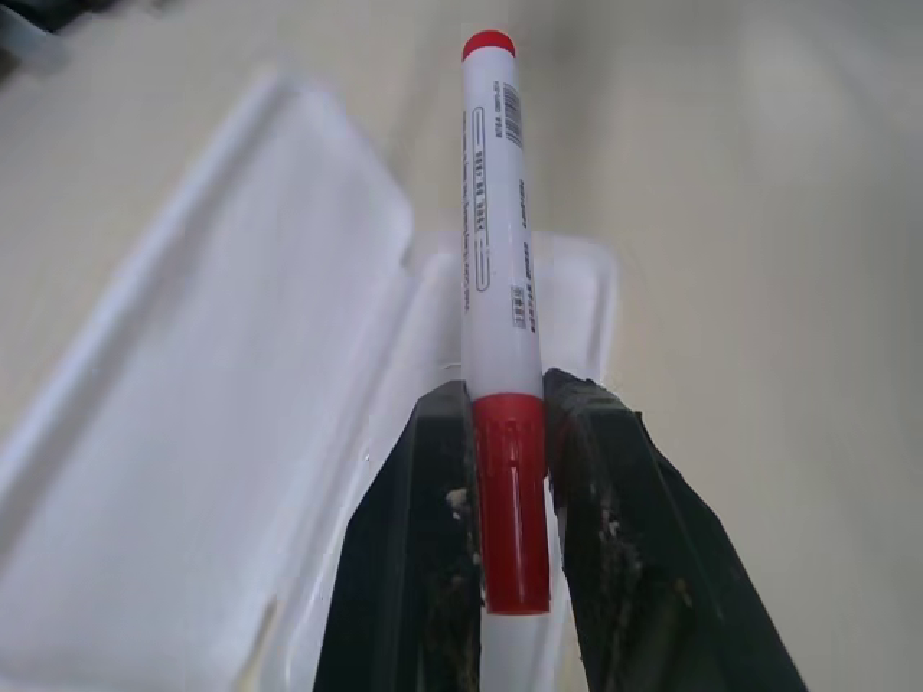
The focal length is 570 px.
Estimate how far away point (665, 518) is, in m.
0.064
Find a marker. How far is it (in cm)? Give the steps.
Pixel: (501, 361)
Edges: (463, 326), (536, 320)
Span in the image = √((536 − 463)² + (326 − 320)²) = 73 px
Real span ≈ 1.4 cm
Distance = focal length × real span / span in the image = 570 × 1.4 / 73 = 10.9 cm
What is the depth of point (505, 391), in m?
0.096
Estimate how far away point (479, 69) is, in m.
0.137
